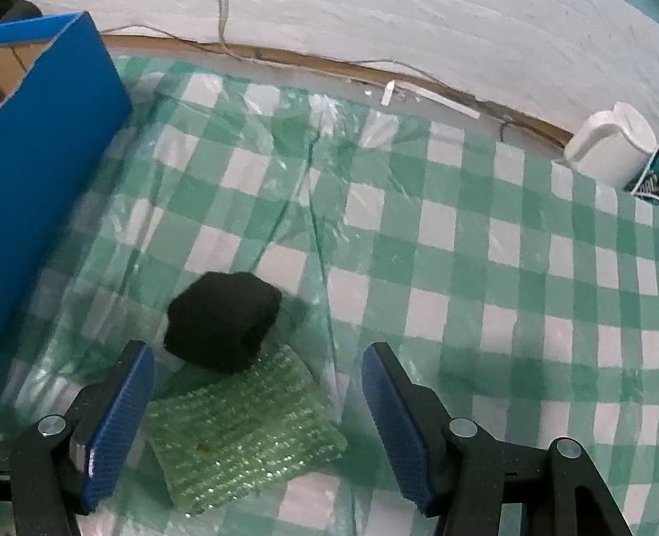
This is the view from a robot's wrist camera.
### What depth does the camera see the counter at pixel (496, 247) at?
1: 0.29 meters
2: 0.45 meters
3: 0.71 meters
1

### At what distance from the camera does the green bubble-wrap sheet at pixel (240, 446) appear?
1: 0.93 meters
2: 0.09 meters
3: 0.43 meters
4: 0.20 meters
4

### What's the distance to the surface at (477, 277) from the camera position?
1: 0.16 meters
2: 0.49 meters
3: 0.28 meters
3

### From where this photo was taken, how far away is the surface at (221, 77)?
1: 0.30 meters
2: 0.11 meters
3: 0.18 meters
1

